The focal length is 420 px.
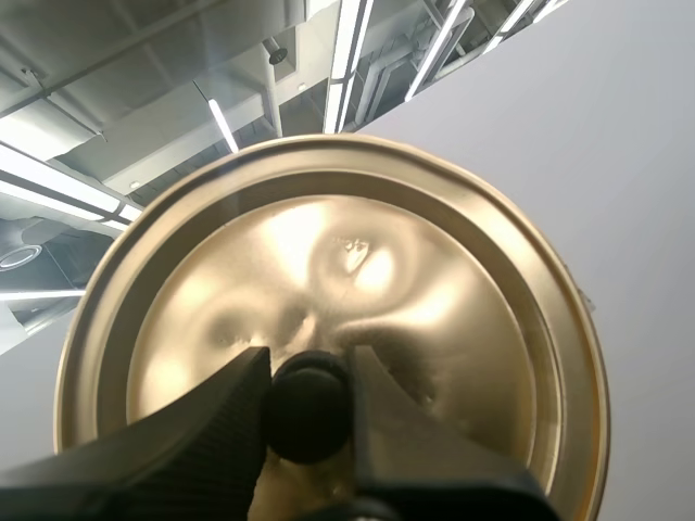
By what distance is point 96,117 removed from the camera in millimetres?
2260

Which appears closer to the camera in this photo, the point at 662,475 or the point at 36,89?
the point at 662,475

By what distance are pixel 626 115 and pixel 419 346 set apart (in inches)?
15.81

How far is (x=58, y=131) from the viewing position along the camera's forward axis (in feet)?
7.186

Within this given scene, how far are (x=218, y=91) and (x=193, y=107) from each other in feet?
0.595

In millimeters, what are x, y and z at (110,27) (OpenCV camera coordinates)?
(-1076, -1013, 1834)

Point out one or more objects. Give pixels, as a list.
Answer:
- gold lid [358,272]

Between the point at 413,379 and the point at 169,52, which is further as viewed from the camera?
the point at 169,52

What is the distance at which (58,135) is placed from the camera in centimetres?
220.3

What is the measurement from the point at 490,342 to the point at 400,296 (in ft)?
0.103

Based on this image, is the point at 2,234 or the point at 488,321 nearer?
the point at 488,321

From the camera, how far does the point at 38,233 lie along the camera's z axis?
1932 millimetres

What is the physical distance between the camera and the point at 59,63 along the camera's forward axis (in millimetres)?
1873

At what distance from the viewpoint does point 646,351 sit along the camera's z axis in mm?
405

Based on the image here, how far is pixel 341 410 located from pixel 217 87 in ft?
9.060

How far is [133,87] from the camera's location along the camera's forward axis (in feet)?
7.220

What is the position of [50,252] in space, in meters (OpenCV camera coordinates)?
(-1.494, -0.026, 2.048)

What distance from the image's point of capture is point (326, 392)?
0.113 m
